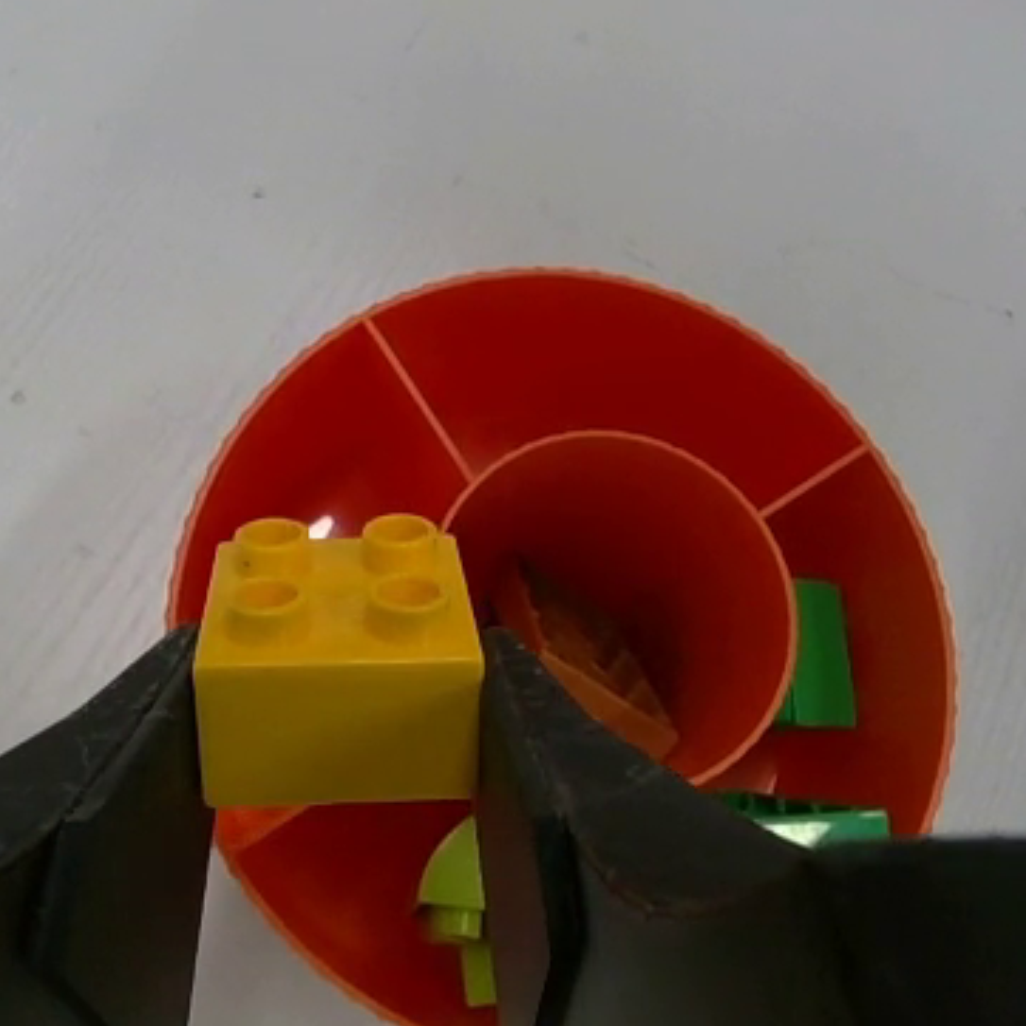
Prompt: in the photo, does the small yellow square plastic brick at <335, 658> have to go down or up to get to the orange divided bowl at <607, 437>?
Response: up

Prompt: Getting the orange divided bowl at <607, 437> to the small yellow square plastic brick at <335, 658> means moving it which way on screen, right or left?
Response: left

Prompt: Would the small yellow square plastic brick at <335, 658> turn out too wide for fingers spreading to 0.05 metres?
Response: No.

Prompt: Which is it for the orange divided bowl at <607, 437> to reach the small yellow square plastic brick at <335, 658>: farther from the camera, or closer to it?
Response: closer

